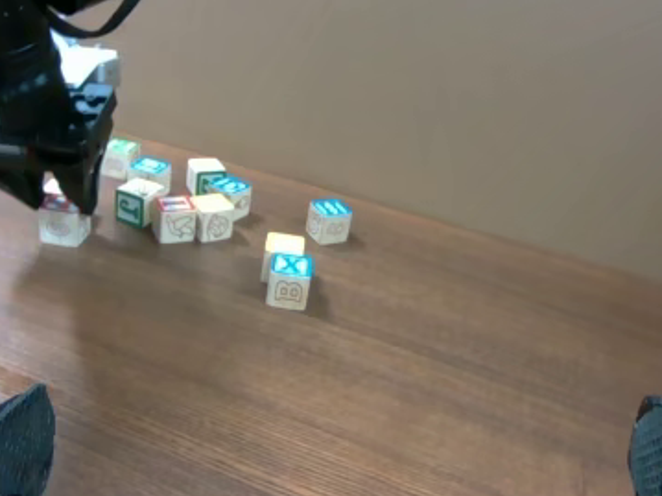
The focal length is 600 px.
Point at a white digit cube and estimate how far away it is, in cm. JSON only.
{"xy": [63, 225], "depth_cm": 46.4}
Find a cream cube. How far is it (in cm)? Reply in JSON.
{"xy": [281, 242], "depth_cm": 47.4}
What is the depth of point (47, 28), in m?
0.35
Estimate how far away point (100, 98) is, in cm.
41.5
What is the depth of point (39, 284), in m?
0.42
